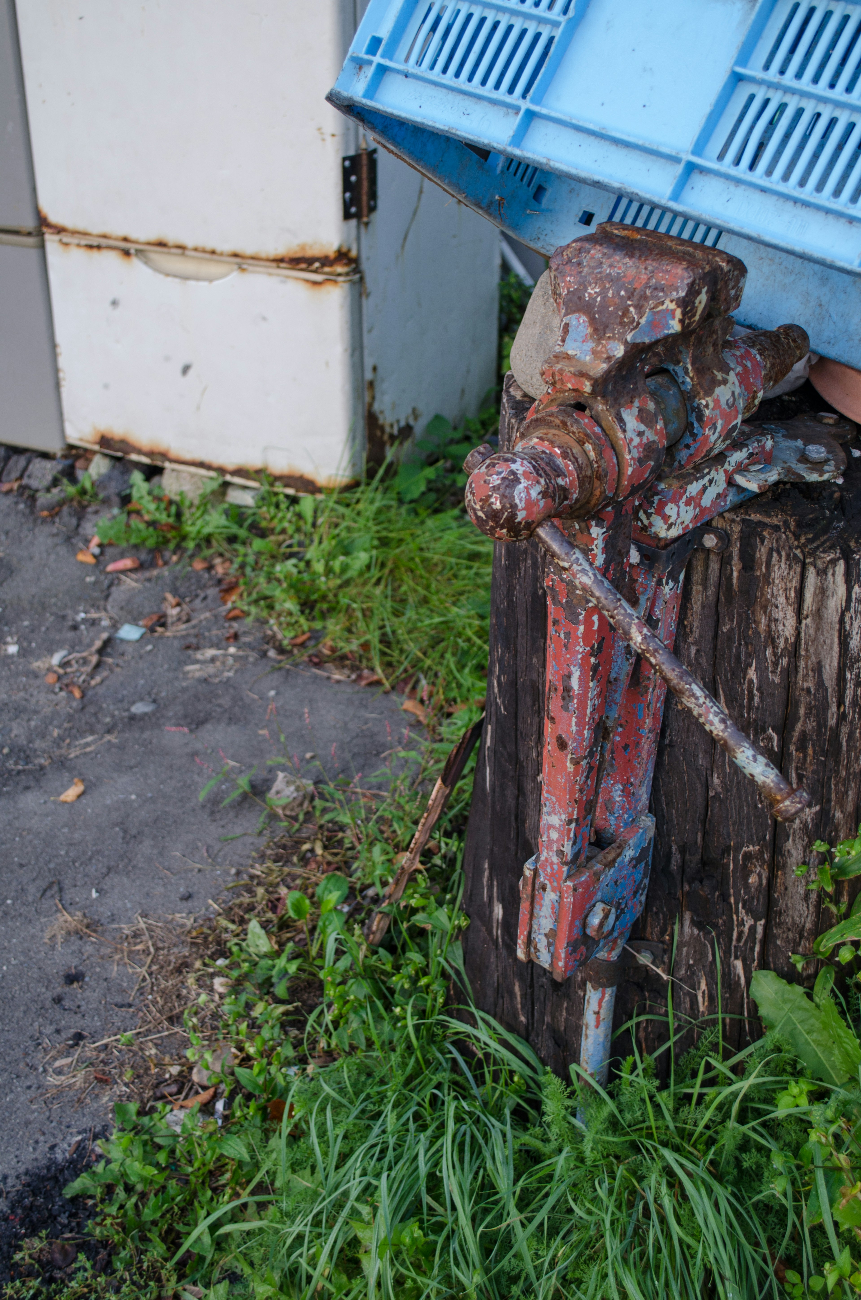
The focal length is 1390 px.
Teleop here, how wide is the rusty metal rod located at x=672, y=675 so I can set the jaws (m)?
about 0.017 meters
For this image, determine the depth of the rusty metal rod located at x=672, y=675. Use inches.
about 42.3 inches
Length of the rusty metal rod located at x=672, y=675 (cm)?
about 29.7 centimeters
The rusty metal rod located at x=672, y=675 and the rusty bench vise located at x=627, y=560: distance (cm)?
about 21.1 centimeters
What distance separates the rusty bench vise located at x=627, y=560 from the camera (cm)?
about 125.9 centimeters
